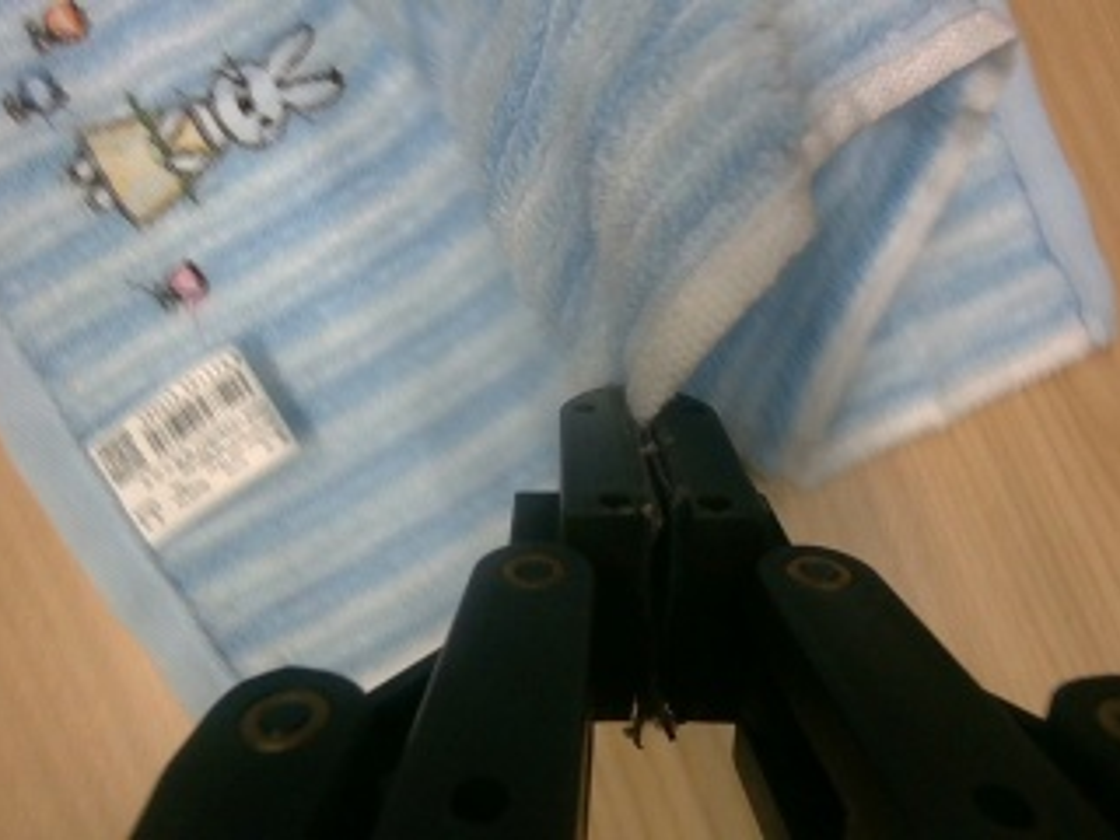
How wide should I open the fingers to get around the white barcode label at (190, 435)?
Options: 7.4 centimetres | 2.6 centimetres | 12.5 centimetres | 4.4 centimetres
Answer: 2.6 centimetres
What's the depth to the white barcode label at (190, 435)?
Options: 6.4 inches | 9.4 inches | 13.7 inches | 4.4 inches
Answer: 6.4 inches
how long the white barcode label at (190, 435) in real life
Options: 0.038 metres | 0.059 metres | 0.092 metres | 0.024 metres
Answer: 0.038 metres
